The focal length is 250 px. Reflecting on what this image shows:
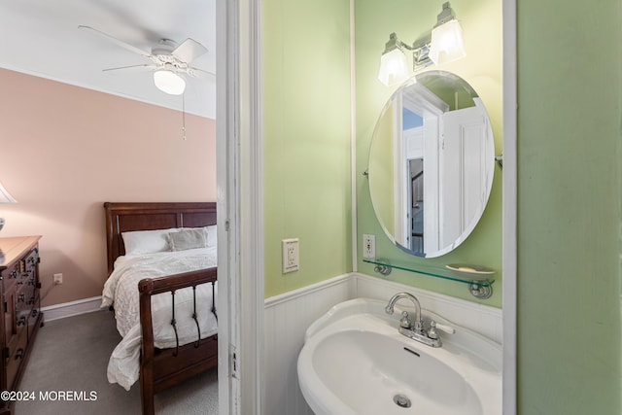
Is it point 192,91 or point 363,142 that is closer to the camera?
point 363,142

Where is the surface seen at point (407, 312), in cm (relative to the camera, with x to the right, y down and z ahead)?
(38, 41, 100)

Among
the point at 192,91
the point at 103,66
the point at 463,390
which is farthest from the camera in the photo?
the point at 192,91

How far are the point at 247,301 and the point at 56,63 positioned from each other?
10.8 feet

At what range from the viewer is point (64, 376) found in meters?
1.91

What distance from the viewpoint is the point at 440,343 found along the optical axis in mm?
887

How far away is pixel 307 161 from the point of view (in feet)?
3.35

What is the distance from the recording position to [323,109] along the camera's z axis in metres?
1.09

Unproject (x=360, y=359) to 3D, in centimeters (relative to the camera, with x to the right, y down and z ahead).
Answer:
(19, 58, 97)

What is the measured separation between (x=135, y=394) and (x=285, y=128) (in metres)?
2.11

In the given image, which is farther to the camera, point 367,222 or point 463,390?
point 367,222

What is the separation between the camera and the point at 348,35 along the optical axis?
1217 millimetres

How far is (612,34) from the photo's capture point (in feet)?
0.86

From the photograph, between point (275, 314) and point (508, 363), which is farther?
point (275, 314)

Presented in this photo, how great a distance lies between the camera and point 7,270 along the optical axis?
1547 mm

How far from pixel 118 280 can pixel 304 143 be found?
245 cm

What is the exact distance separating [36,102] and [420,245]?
3977 millimetres

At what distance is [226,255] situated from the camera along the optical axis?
823mm

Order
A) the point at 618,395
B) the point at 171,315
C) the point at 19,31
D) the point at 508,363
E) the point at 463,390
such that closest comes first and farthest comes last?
the point at 618,395 → the point at 508,363 → the point at 463,390 → the point at 171,315 → the point at 19,31

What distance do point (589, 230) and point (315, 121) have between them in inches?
35.6

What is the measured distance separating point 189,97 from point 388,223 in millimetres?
3270

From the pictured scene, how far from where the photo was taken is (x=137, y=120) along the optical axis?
3330 millimetres

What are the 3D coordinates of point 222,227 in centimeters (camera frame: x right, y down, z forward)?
(-29, 7, 83)
